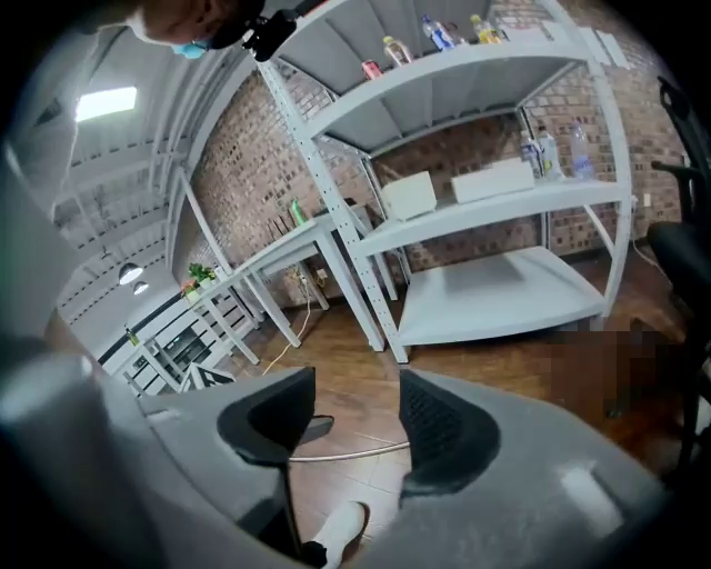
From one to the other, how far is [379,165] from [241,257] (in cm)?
189.1

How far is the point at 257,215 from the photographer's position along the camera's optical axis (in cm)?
141.4

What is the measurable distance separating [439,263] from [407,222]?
2.241 ft

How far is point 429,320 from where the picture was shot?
26.92 inches

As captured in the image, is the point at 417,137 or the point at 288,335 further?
the point at 288,335

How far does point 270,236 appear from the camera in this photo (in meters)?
1.490

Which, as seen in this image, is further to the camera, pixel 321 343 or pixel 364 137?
pixel 321 343

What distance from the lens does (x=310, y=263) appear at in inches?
58.08

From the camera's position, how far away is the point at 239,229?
160.9 cm

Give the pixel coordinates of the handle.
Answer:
(344, 453)

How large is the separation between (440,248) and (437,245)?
0.031m

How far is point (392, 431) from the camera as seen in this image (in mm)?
495

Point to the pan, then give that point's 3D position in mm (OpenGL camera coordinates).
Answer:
(316, 425), at (-57, -190, -187)

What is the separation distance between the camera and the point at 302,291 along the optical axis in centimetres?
172.4

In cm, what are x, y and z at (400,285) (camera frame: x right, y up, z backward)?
(32.7, 0.4, -126.5)

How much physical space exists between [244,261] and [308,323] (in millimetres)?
1198

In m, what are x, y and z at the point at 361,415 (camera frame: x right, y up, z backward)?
(0.015, -0.543, -0.603)

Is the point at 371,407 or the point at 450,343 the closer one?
the point at 371,407

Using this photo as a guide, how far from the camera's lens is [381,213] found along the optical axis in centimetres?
104.4
